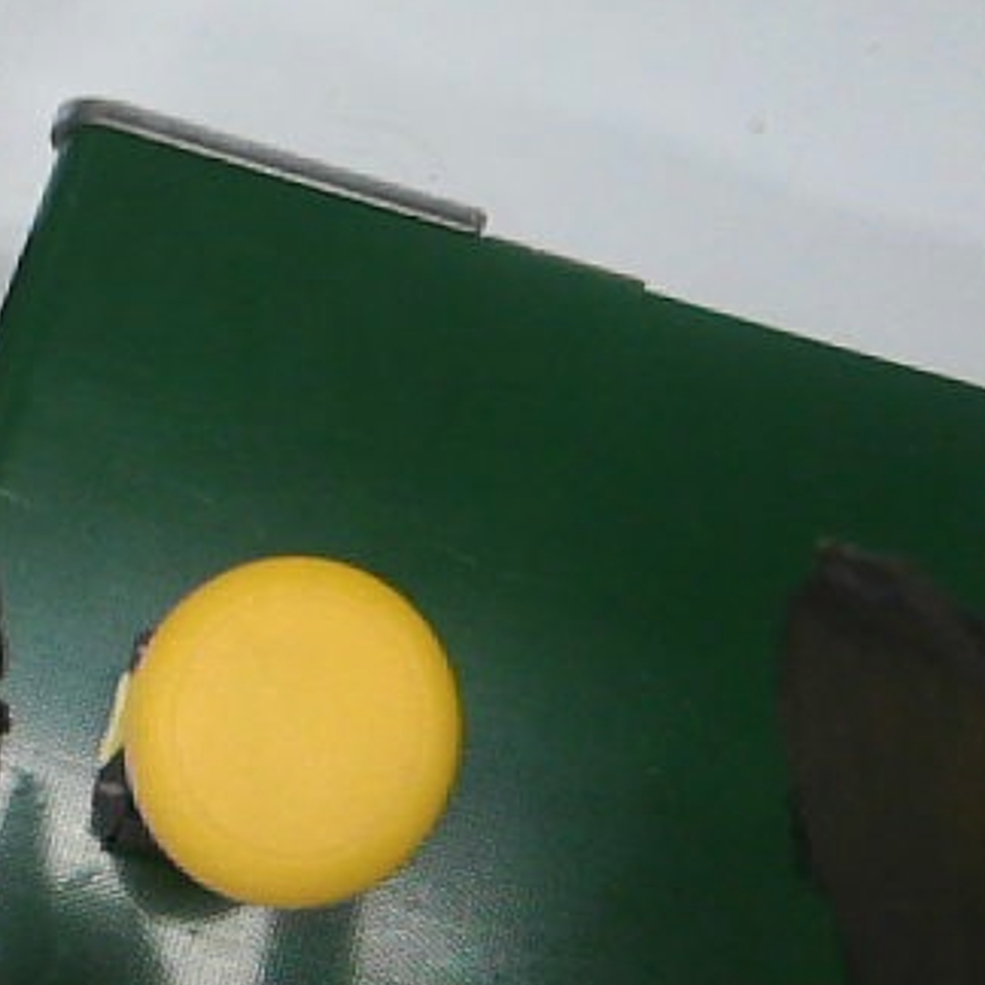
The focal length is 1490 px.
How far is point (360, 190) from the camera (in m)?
0.273
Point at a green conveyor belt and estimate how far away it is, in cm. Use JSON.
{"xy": [247, 363], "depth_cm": 25.9}
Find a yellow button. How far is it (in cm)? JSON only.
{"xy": [293, 697], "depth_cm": 16.7}
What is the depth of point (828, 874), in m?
0.109
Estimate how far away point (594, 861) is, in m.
0.240
